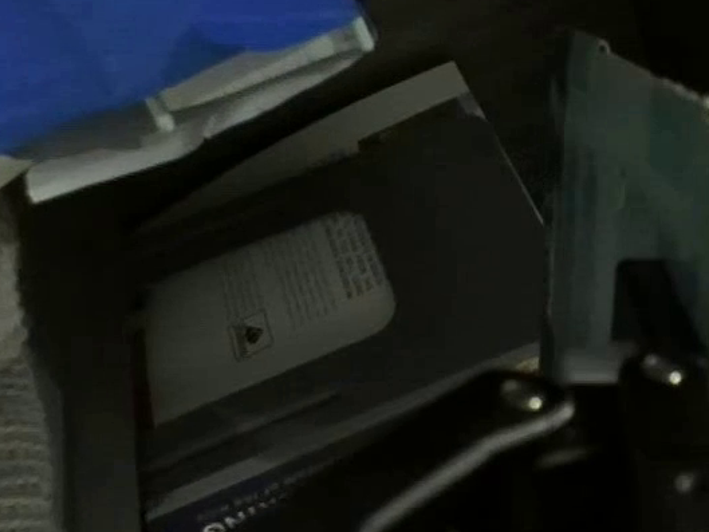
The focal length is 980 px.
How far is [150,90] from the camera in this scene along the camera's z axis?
23.2 cm

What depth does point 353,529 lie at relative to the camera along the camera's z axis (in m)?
0.10

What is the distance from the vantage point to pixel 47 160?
256 millimetres

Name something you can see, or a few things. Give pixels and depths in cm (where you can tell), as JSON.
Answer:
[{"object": "black book", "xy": [448, 197], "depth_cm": 47.6}, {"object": "thin board", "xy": [646, 193]}]

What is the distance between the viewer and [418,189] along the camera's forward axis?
0.49 m

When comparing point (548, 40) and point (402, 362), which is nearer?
point (402, 362)

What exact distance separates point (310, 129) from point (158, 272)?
111 mm

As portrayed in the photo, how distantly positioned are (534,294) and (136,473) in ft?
0.61

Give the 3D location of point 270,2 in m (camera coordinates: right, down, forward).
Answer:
(-0.019, -0.062, 0.232)

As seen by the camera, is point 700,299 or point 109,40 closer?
point 700,299

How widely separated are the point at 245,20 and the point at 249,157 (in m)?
0.32

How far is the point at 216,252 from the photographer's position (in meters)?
0.52

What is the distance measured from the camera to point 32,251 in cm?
44.1

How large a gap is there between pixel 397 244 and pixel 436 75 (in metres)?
0.12

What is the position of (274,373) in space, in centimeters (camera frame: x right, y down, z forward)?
(-3.5, 4.8, 45.4)

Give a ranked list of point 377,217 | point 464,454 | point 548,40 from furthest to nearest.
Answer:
point 548,40 → point 377,217 → point 464,454

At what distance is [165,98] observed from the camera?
244 mm

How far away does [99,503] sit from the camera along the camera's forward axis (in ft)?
1.34
